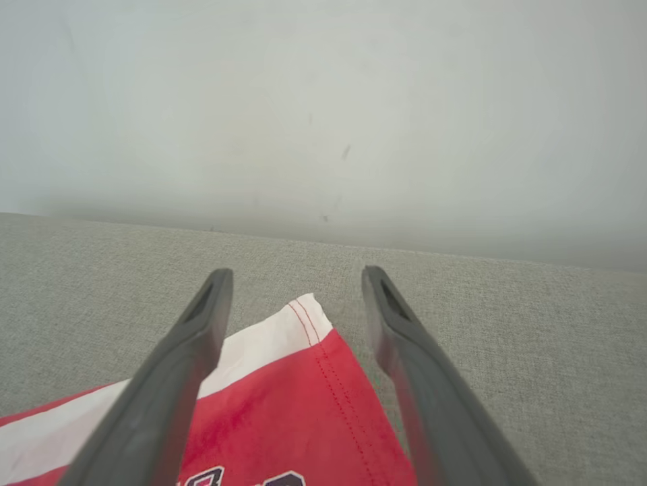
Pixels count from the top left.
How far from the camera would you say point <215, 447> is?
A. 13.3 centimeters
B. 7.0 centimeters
A

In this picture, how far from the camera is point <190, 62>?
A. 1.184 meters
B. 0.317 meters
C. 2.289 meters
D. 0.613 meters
B

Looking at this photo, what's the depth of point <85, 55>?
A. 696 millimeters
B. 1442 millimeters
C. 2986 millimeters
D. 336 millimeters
D

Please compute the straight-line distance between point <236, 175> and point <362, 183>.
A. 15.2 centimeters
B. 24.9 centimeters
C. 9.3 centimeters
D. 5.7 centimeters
A

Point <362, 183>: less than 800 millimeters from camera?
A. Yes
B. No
A

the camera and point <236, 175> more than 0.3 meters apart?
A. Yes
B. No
A

